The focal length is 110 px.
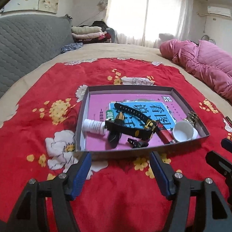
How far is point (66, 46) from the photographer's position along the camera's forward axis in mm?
1110

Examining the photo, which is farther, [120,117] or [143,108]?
[143,108]

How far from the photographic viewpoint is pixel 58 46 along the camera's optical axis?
3.247 feet

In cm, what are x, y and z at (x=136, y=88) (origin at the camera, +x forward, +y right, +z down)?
(35.5, 6.7, -9.0)

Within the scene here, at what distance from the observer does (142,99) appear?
0.34 metres

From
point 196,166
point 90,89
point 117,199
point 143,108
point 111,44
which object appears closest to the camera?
point 117,199

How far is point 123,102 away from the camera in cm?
32.0

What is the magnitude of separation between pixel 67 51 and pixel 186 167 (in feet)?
4.78

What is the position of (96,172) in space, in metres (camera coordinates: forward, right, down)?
(0.173, -0.036, 0.096)

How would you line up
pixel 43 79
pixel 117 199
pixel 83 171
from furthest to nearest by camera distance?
pixel 43 79, pixel 117 199, pixel 83 171

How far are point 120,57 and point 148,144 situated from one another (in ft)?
2.44

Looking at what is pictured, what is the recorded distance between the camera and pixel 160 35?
2.10m

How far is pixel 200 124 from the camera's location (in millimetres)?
232

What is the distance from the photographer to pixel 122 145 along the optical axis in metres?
0.21

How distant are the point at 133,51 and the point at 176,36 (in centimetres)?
221.1

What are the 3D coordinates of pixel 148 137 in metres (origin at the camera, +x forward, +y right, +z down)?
(0.202, 0.061, 0.040)

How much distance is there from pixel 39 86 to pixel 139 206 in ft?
1.70

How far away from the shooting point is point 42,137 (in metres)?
0.21

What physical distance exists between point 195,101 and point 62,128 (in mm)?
477

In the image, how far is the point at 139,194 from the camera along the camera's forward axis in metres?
0.14

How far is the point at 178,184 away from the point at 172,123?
23.1cm

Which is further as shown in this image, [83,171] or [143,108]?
[143,108]

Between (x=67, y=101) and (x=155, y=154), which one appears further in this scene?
(x=67, y=101)
